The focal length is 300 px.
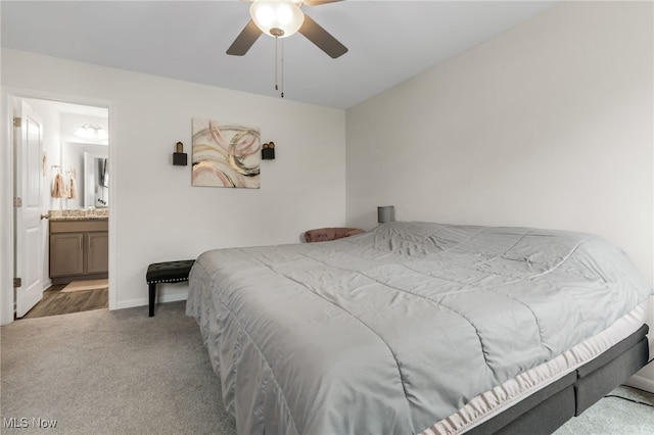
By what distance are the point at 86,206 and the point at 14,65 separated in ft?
8.93

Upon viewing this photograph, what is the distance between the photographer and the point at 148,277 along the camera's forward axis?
2852 millimetres

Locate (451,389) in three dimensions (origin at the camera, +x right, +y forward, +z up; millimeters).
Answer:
(368, 883, -510)

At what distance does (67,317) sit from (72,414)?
1807mm

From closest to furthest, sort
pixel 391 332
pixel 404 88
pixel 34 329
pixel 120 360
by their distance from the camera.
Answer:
pixel 391 332
pixel 120 360
pixel 34 329
pixel 404 88

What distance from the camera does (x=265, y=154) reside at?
12.6 ft

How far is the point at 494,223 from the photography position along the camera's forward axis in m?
2.56

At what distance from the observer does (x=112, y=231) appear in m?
3.11

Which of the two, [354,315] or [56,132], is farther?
[56,132]

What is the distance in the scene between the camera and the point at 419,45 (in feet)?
8.82

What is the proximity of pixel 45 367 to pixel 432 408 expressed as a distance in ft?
8.19

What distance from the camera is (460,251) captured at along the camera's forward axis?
227 cm

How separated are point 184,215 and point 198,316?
161 cm

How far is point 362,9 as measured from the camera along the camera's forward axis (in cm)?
221

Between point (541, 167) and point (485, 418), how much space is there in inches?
77.5

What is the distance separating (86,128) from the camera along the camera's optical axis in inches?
186

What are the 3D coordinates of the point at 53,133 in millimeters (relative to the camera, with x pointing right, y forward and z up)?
(-3880, 4230, 1197)

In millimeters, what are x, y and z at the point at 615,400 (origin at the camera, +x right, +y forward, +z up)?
(1653, 1707, -1051)

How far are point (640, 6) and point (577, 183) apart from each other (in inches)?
42.4

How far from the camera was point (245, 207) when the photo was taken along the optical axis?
149 inches

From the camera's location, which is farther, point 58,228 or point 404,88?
point 58,228

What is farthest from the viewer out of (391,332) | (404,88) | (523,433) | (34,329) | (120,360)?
(404,88)

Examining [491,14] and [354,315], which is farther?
[491,14]
